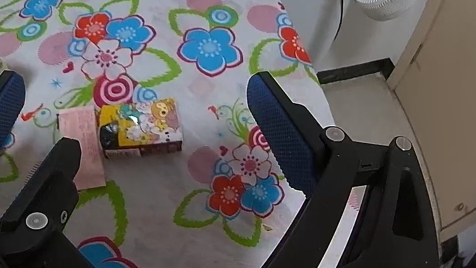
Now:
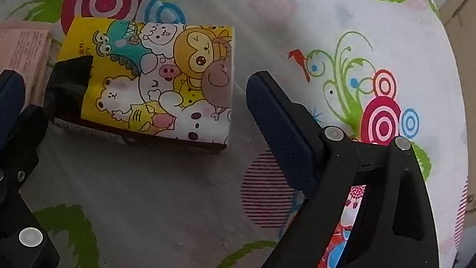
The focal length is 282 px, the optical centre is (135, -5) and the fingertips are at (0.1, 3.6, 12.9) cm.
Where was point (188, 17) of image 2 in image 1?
[158, 94]
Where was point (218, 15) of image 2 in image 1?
[172, 93]
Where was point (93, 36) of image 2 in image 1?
[115, 112]
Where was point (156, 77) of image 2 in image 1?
[146, 122]
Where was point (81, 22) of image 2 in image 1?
[107, 103]
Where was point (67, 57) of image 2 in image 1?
[106, 123]
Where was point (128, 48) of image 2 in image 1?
[132, 114]
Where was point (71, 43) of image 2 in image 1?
[105, 115]
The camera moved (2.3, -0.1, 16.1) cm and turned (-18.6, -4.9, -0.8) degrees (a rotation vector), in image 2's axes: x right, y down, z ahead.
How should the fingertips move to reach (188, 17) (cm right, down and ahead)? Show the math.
In image 1: (158, 94)
Lens distortion: too large to triangulate
Estimated depth ≈ 14.4 cm
Right of the camera = (x - centre x) * depth / focal length = (188 - 135) * 14.4 / 282 = 2.7 cm
Down from the camera = (y - centre y) * depth / focal length = (17 - (-5)) * 14.4 / 282 = 1.1 cm
From the fingertips = (right, down, depth) - fingertips = (2.7, 1.1, 14.4) - (0.1, 3.6, 12.9) = (2.6, -2.5, 1.5) cm
Between the fingers? no
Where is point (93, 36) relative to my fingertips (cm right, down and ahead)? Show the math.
In image 1: (115, 112)
Lens distortion: small
Corrected for the turn = (115, 112) rotated by (18.6, 4.9, 0.8) degrees = (139, 14)
Parallax in x = 139 - 93 = 46 px
Pixels from centre = 139 - 135 = 4 px
Depth = (focal length * move right - pixels from centre * move ahead) / parallax = (282 * 2.3 - 4 * 16.1) / 46 = (648.6 - 64.4) / 46 = 584.2 / 46 = 12.7 cm
Right of the camera = (x - centre x) * depth / focal length = (93 - 135) * 12.7 / 282 = -1.9 cm
Down from the camera = (y - centre y) * depth / focal length = (36 - (-5)) * 12.7 / 282 = 1.8 cm
From the fingertips = (right, down, depth) - fingertips = (-1.9, 1.8, 12.7) - (0.1, 3.6, 12.9) = (-2.0, -1.8, -0.2) cm
Between the fingers? maybe
